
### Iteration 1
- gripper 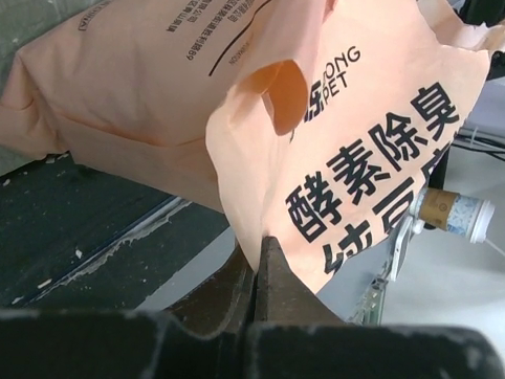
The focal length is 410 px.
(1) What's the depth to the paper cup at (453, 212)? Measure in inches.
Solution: roughly 30.0 inches
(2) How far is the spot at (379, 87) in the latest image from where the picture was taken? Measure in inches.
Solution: roughly 7.1 inches
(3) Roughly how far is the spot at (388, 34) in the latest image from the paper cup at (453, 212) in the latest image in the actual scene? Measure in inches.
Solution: roughly 26.7 inches

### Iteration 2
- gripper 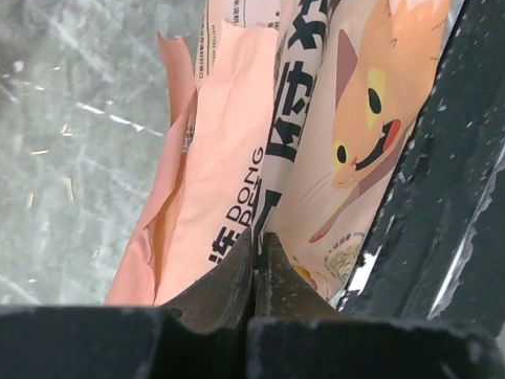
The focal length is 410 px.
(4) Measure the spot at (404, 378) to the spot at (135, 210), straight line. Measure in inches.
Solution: roughly 10.5 inches
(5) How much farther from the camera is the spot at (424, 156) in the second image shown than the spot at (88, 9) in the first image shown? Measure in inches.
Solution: 3.6 inches
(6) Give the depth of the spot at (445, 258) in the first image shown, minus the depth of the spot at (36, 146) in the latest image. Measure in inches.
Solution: 30.2 inches
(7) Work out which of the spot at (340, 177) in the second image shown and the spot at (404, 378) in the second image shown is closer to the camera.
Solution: the spot at (404, 378) in the second image shown
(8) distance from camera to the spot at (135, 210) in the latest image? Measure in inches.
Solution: roughly 11.1 inches
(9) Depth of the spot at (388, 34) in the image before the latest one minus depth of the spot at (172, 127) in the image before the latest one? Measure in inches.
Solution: roughly 1.3 inches
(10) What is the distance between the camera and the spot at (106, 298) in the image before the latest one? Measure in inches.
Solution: roughly 9.8 inches
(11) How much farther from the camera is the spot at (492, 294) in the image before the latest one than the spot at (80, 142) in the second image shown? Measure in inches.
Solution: 28.6 inches
